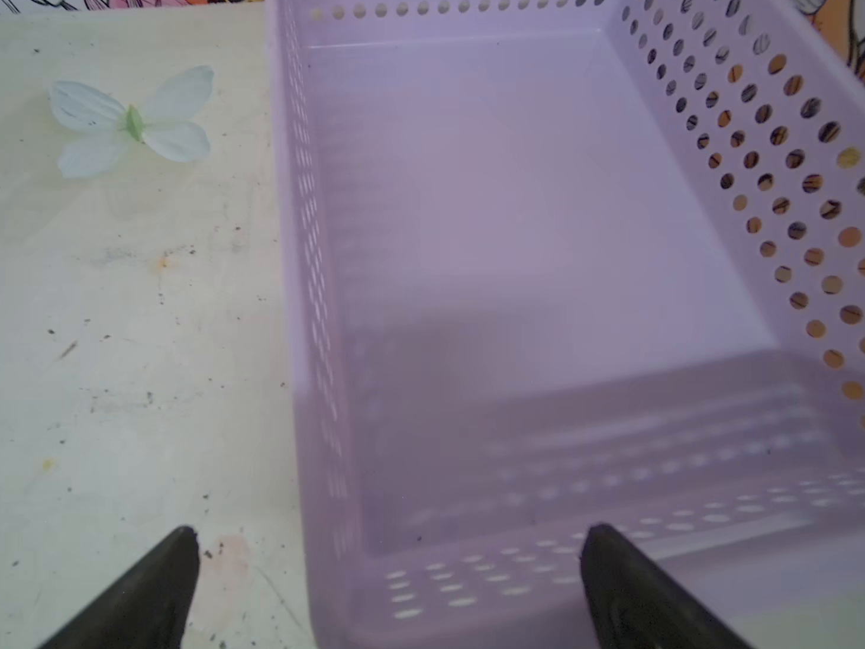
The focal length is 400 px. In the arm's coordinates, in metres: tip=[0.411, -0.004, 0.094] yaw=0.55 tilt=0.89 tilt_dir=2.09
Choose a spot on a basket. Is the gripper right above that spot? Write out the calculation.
Basket: at (756, 191)
Spot straight below the gripper: (381, 533)
Gap right in the picture ≈ 0.204 m
Gap up in the picture ≈ 0.155 m
Picture right, in the arm's axes = (cos(yaw), sin(yaw)) = (cos(0.55), sin(0.55)) = (0.853, 0.523)
Picture up, in the arm's axes = (-sin(yaw), cos(yaw)) = (-0.523, 0.853)
Move = gap right · picture right + gap up · picture up = 0.204 · (0.853, 0.523) + 0.155 · (-0.523, 0.853) = (0.093, 0.239) m
Target = tip + move = (0.411, -0.004) + (0.093, 0.239) = (0.504, 0.235) m
Distance to move = √(0.093² + 0.239²) = 0.256 m
Lined up (within 0.02 m)? 0.256 ≥ 0.02, so no
